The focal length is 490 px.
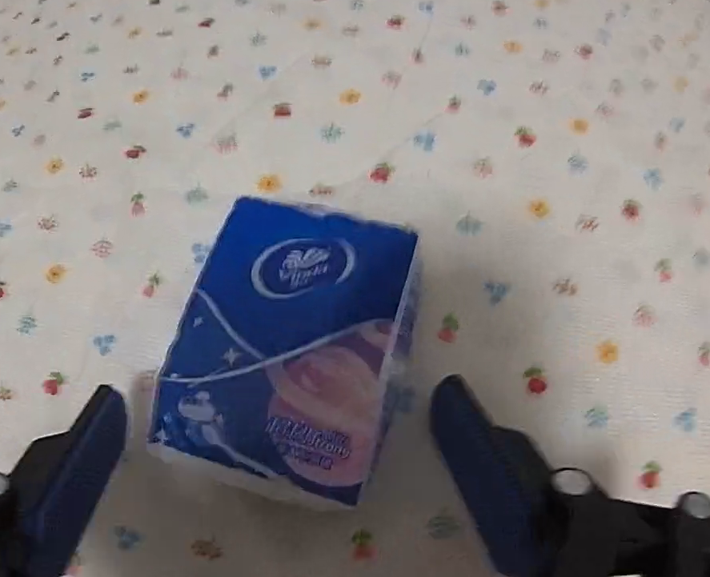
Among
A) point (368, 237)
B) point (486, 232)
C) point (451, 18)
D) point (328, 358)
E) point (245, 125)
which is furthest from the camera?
point (451, 18)

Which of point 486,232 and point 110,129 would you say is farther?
point 110,129

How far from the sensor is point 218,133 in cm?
16.7

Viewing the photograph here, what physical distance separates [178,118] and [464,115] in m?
0.108

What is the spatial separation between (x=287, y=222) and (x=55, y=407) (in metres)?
0.088

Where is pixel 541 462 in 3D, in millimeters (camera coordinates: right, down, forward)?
(36, 33, 85)

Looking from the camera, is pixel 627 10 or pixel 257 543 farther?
pixel 627 10

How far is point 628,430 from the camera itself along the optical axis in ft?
0.395

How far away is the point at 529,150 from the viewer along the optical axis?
0.531 ft

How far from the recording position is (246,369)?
0.344 ft

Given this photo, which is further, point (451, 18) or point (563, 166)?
point (451, 18)

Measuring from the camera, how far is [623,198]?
153 millimetres

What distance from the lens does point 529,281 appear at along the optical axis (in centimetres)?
14.1

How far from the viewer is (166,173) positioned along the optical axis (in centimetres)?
15.9

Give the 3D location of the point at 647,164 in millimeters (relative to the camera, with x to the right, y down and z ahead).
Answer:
(114, -44, 160)

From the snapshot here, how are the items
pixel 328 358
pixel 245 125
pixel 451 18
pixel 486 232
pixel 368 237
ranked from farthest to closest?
pixel 451 18 → pixel 245 125 → pixel 486 232 → pixel 368 237 → pixel 328 358

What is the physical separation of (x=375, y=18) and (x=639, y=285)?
0.503 ft

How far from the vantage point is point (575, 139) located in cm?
16.5

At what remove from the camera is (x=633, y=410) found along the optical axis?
123mm

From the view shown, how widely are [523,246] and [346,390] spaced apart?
75 mm

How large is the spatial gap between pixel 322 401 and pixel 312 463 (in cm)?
1.4

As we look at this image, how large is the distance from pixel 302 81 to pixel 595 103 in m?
0.119

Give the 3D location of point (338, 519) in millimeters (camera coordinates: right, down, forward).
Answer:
(-2, 57, 113)
